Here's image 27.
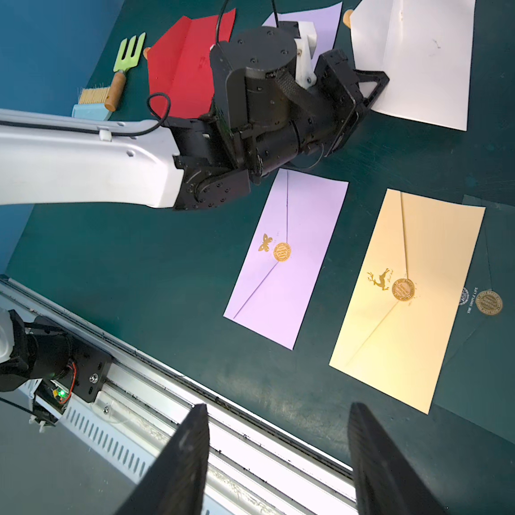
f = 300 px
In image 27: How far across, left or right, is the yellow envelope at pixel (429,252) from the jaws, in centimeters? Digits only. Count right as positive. 18.1
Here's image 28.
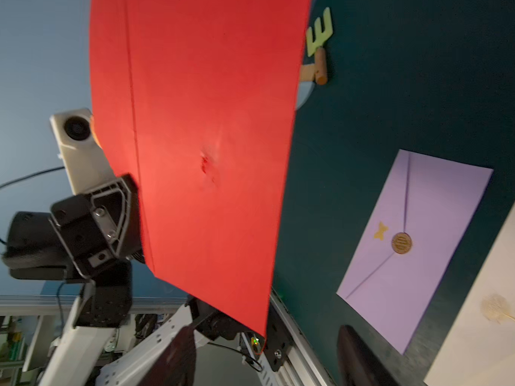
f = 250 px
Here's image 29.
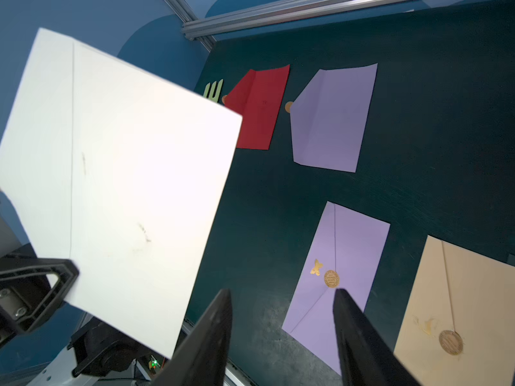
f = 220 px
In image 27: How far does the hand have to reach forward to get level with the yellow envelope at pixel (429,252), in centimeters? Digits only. 25.9
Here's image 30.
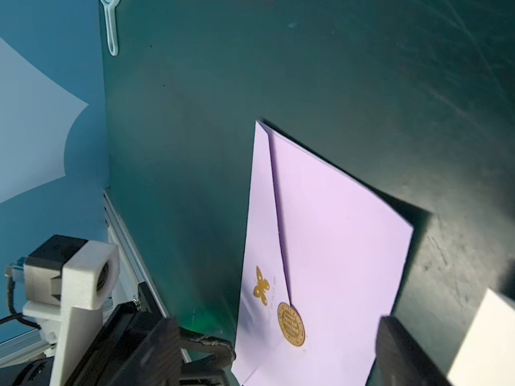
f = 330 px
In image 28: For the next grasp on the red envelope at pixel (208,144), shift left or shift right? left
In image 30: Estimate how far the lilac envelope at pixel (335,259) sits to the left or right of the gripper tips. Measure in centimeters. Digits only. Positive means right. 3.2
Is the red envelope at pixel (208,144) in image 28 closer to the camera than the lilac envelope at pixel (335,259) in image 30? Yes.
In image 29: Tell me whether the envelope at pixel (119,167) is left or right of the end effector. left
